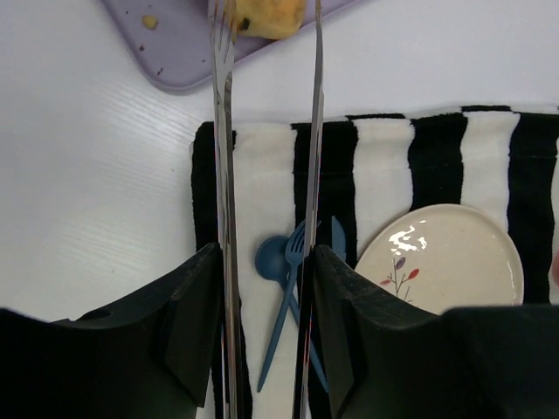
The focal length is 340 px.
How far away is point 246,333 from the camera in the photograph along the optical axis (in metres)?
0.316

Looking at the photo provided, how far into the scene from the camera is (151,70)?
0.926ft

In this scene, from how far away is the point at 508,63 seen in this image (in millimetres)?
351

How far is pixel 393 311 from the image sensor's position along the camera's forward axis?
3.02 inches

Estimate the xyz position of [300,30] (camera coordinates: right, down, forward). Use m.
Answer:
(0.017, -0.166, 0.307)

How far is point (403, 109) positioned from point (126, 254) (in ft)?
0.961

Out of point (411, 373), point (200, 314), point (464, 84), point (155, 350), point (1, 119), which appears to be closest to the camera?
point (411, 373)

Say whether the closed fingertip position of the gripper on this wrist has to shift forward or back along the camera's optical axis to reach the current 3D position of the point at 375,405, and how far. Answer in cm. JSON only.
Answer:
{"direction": "back", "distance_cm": 8.3}

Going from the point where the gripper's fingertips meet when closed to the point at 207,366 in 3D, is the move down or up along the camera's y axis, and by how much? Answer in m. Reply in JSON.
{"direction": "down", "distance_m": 0.037}

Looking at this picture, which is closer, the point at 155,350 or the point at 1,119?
the point at 155,350

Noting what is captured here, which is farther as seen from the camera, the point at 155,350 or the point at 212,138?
the point at 212,138

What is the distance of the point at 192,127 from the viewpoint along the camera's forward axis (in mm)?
296

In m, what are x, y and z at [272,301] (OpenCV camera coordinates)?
(-0.009, 0.081, 0.318)

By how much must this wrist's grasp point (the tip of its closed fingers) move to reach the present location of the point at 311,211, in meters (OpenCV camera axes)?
(0.033, -0.019, 0.163)

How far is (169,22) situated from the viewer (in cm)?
28.0

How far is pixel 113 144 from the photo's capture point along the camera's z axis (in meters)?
0.285

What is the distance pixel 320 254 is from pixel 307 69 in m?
0.234

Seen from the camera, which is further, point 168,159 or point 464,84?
point 464,84

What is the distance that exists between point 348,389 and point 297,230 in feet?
0.766

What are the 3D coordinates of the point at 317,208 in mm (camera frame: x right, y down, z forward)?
(33, -6, 316)

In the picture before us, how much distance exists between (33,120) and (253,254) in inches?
8.28

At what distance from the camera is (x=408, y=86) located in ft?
1.092

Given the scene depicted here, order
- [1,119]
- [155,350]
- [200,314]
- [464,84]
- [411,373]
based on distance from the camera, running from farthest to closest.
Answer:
1. [464,84]
2. [1,119]
3. [200,314]
4. [155,350]
5. [411,373]

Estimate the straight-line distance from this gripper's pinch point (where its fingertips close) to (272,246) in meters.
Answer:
0.159

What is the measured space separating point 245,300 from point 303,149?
146mm

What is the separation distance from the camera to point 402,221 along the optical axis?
13.14 inches

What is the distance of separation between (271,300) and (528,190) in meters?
0.301
